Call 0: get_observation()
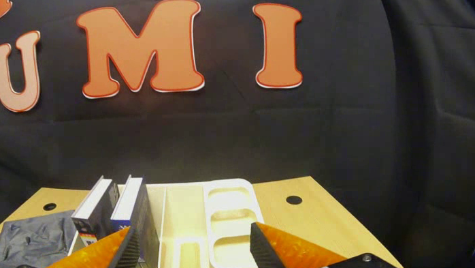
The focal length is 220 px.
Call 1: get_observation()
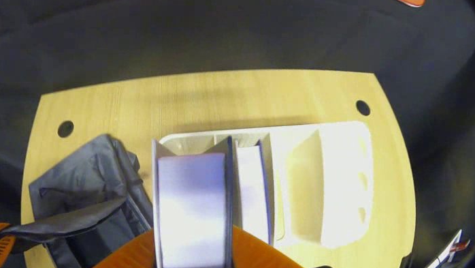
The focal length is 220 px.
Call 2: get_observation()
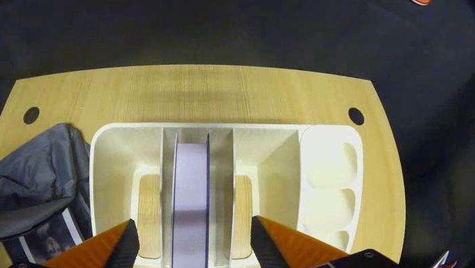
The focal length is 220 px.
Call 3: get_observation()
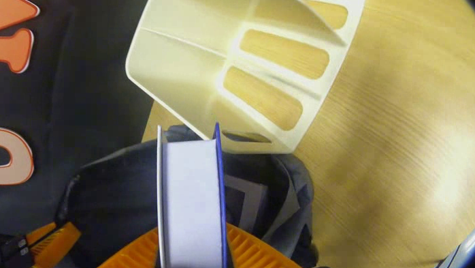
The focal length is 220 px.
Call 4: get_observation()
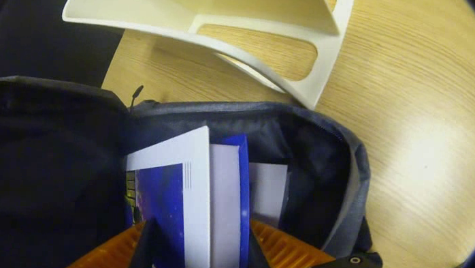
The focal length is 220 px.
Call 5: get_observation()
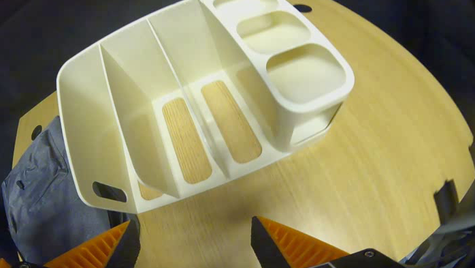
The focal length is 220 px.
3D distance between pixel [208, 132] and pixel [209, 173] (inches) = 2.9
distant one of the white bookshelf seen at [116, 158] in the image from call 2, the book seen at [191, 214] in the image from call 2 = white bookshelf
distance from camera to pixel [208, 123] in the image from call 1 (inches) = 20.3
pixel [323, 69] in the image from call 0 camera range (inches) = 23.6
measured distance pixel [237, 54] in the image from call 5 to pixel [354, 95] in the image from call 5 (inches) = 8.8
